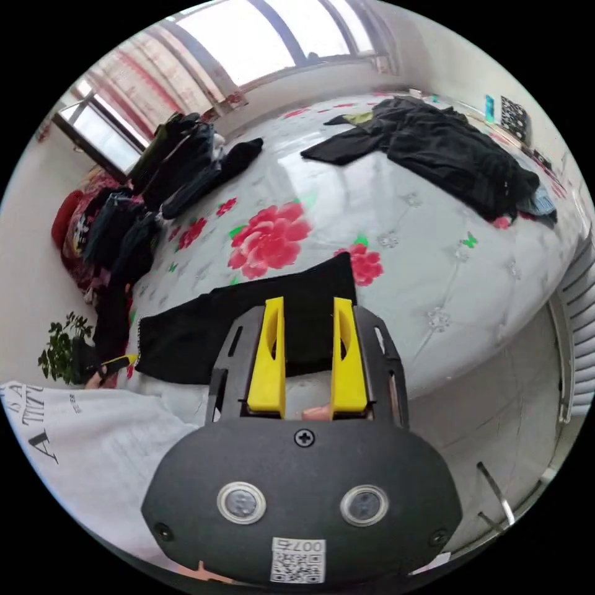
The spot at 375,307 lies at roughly 9.7 in from the camera.
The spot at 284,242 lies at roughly 14.3 in from the camera.
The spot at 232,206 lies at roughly 21.0 in from the camera.
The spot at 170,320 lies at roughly 16.3 in from the camera.
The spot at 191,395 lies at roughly 12.4 in from the camera.
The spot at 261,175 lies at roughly 21.8 in from the camera.
